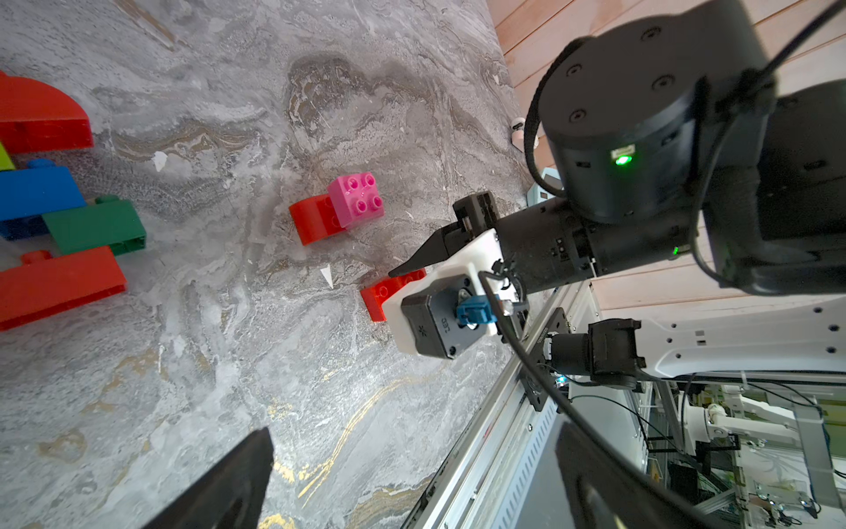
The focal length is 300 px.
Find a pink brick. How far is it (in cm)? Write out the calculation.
Location: (354, 191)
Endpoints: (332, 206), (378, 190)
Apparent span = √((378 - 332)² + (206 - 190)²) = 49 px
Physical span ≈ 3.7 cm
Depth = focal length × physical span / apparent span = 300 × 3.7 / 49 = 22.7 cm
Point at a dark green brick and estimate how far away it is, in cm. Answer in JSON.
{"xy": [107, 223], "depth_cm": 14.8}
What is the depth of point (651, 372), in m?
0.387
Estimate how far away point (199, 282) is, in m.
0.194
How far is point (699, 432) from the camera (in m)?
0.995
